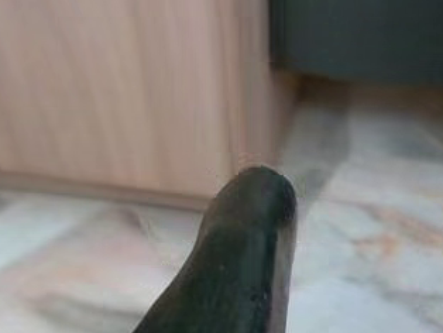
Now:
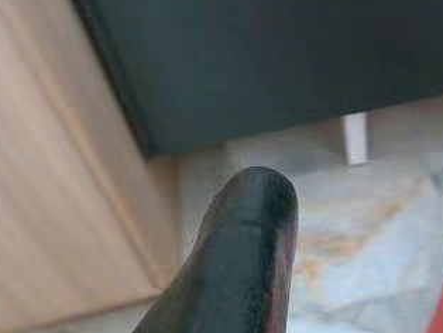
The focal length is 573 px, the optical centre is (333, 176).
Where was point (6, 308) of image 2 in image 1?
[93, 154]
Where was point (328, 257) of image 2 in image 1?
[410, 241]
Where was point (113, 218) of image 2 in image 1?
[222, 92]
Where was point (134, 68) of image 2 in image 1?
out of view
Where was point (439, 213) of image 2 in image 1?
out of view
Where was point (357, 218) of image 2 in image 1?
out of view
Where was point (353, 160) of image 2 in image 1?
out of view
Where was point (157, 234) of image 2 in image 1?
[254, 143]
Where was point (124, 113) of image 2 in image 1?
[269, 13]
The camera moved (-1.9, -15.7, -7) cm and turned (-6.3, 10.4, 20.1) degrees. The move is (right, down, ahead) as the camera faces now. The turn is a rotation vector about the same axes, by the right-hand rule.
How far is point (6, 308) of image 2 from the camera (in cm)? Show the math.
Match in image 1: (93, 154)
Lens distortion: small
Without the rotation = (93, 154) rotated by (6.3, -10.4, -20.1) degrees = (-43, 199)
Shift in y = 199 - 308 = -109 px
Pixels from centre = 199 - 176 = 23 px
Depth = (focal length · move down - pixels from centre · move ahead) / shift = (573 · (-15.7) - 23 · (-7)) / (-109) = (-8996.1 - (-161)) / (-109) = -8835.1 / (-109) = 81.1 cm
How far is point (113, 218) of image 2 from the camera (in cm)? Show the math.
Match in image 1: (222, 92)
Lens distortion: small
Without the rotation = (222, 92) rotated by (6.3, -10.4, -20.1) degrees = (72, 87)
Shift in y = 87 - 218 = -131 px
Pixels from centre = 87 - 176 = -89 px
Depth = (focal length · move down - pixels from centre · move ahead) / shift = (573 · (-15.7) - (-89) · (-7)) / (-131) = (-8996.1 - 623) / (-131) = -9619.1 / (-131) = 73.4 cm
